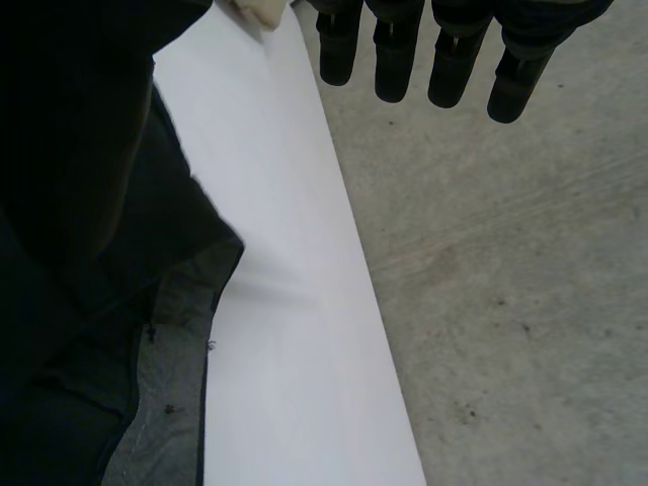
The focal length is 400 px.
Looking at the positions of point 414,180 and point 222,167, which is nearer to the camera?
point 222,167

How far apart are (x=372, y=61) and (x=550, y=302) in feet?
1.529

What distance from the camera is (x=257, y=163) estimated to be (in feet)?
1.330

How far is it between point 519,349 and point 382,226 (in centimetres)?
24.2

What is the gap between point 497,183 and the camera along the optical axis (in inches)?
20.51

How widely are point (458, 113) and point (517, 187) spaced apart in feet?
0.465

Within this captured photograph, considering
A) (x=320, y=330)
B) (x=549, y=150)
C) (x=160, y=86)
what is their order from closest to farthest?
(x=160, y=86)
(x=320, y=330)
(x=549, y=150)

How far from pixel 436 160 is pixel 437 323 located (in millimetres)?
229

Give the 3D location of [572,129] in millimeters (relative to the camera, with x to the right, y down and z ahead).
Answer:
(312, -137, 489)

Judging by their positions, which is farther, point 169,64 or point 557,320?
point 557,320

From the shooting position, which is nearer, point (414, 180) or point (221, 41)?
point (221, 41)

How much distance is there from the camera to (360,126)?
65.1cm

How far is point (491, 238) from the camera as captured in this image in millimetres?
510

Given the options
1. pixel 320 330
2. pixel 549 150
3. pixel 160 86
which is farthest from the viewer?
pixel 549 150

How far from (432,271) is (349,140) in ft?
0.852

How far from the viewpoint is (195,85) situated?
13.94 inches

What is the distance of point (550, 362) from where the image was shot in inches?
17.65

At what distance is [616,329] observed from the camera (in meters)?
0.424

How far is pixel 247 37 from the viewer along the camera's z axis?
19.74 inches

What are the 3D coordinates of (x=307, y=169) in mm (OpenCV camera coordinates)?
(-17, -91, 518)

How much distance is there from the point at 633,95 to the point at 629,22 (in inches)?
3.84

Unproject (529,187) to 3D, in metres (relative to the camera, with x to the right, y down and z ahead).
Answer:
(0.263, -0.065, 0.500)

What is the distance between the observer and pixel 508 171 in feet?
1.695
